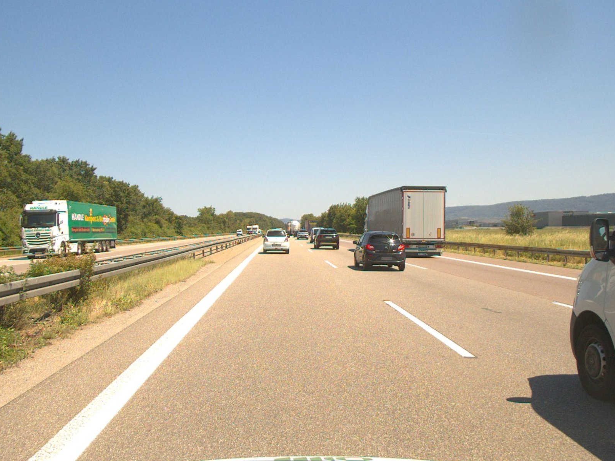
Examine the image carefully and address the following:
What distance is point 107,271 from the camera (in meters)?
14.4

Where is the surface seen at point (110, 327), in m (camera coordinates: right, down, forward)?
(-3.09, 1.46, 9.69)

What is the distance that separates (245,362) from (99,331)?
328cm

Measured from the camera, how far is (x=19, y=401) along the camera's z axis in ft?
17.7

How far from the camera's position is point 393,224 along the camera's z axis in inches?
1543

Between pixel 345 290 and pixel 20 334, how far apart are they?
360 inches

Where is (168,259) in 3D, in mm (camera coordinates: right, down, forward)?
(-4955, 977, 22033)

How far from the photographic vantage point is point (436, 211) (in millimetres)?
35567

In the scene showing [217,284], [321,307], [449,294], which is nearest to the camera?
[321,307]

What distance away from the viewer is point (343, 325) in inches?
396

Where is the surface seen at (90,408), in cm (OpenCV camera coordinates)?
(-184, 144, 522)

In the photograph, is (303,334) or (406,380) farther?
(303,334)

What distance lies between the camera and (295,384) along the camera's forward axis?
6.18 m

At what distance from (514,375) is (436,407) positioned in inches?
63.7

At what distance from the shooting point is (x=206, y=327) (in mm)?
9772

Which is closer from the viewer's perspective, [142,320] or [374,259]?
[142,320]

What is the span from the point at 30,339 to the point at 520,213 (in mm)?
49383

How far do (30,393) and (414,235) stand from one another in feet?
102

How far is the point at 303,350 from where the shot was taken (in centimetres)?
806

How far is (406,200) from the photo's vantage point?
35.5 metres

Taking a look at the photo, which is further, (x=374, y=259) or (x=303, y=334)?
(x=374, y=259)

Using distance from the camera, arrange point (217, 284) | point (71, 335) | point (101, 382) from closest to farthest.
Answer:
point (101, 382) < point (71, 335) < point (217, 284)

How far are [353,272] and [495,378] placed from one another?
651 inches
